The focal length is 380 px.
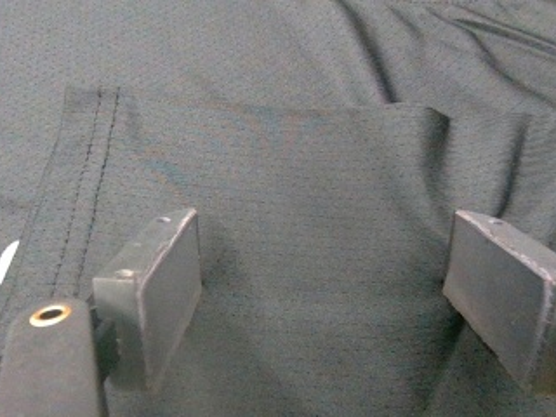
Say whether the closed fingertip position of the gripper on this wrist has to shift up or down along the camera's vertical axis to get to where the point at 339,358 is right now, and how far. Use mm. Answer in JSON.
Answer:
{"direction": "down", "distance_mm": 33}

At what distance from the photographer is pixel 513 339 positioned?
6.9 cm

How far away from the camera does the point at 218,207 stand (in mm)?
114

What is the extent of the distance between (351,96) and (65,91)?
3.95 inches

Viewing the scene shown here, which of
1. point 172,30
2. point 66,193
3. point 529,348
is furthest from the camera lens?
point 172,30

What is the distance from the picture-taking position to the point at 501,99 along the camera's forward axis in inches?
5.04

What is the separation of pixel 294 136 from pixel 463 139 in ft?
0.182

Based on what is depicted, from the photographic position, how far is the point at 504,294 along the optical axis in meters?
0.071

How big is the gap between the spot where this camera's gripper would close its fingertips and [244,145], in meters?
0.037

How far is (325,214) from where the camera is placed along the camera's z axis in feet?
0.368

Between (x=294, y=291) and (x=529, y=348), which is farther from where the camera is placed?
(x=294, y=291)

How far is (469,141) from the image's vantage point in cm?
12.2

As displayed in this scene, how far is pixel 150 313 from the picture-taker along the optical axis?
0.066m

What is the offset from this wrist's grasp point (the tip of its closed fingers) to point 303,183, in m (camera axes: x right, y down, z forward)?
(-0.004, -0.014, 0.004)

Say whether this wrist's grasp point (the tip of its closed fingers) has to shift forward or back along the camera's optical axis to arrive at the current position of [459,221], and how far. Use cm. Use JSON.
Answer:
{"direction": "back", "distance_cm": 2.7}

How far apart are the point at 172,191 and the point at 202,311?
1.47 inches

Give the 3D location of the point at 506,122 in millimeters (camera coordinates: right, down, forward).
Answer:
(77, -29, 124)

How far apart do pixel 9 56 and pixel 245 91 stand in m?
0.090

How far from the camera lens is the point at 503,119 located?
4.91 inches

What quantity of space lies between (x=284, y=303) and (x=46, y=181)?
83mm

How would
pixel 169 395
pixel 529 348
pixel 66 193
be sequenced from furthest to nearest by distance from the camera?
pixel 66 193 → pixel 169 395 → pixel 529 348

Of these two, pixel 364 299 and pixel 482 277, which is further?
pixel 364 299

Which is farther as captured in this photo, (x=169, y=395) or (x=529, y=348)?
(x=169, y=395)

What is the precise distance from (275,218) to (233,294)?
0.025 metres

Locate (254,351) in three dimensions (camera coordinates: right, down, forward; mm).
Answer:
(-6, 38, 99)

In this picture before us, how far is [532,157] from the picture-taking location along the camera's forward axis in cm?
11.9

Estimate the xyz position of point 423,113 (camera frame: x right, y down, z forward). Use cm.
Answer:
(4.9, -3.2, 12.5)
